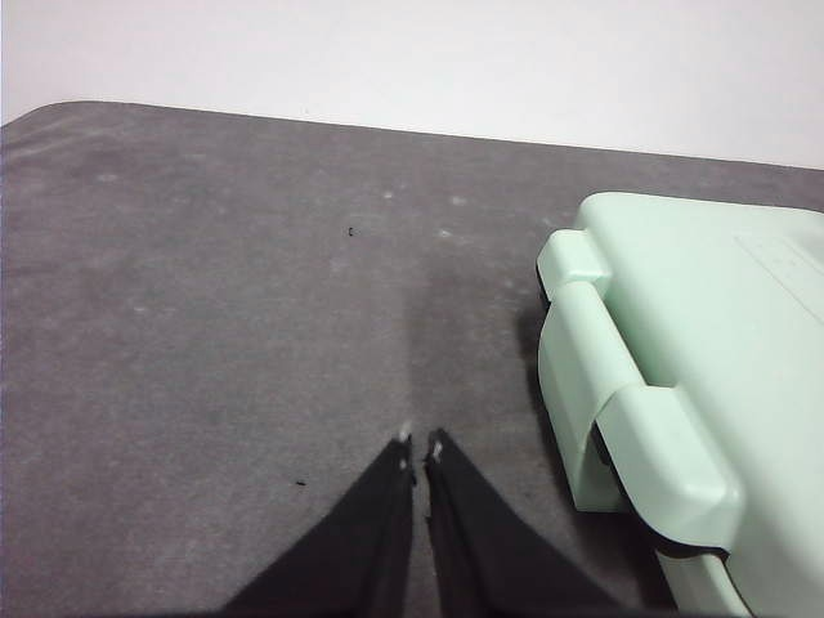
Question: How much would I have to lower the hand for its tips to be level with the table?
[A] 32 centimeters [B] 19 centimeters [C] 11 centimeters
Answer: [C] 11 centimeters

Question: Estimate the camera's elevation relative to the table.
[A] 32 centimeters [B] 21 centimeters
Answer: [B] 21 centimeters

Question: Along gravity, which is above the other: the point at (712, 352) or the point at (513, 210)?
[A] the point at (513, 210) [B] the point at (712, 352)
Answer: [B] the point at (712, 352)

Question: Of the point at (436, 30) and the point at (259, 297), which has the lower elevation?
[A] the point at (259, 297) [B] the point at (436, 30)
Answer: [A] the point at (259, 297)

